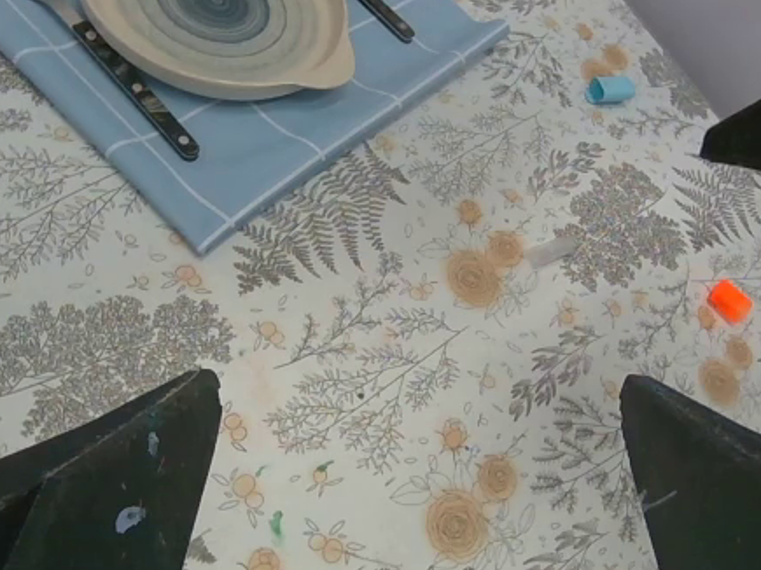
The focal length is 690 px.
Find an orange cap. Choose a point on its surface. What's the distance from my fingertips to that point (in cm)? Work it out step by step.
Where the fingertips would meet: at (419, 390), depth ≈ 14.9 cm
Orange cap: at (728, 299), depth ≈ 57.5 cm
Forward = object depth - fingertip depth = 57.5 - 14.9 = 42.6 cm
Right of the fingertips ≈ 25.6 cm
Down from the fingertips ≈ -2.4 cm
Total distance = √(forward² + right² + down²) = √(42.6² + 25.6² + (-2.4)²) = 49.8 cm
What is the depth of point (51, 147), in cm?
41.2
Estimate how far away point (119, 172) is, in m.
0.421
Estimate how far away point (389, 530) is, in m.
0.395
